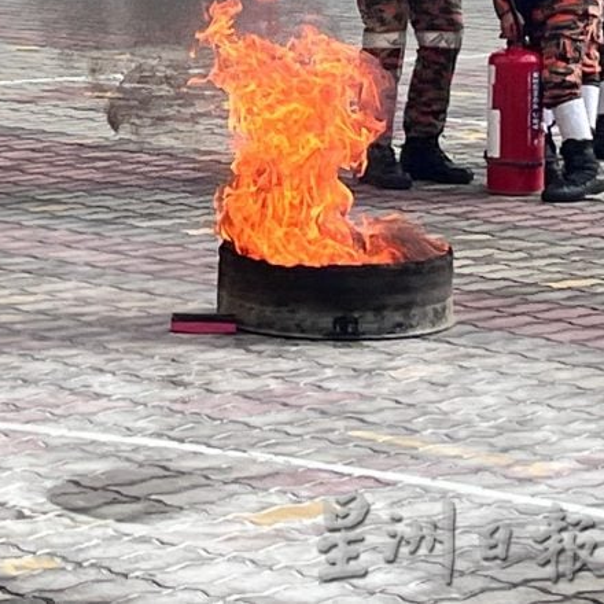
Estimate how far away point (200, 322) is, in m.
7.477
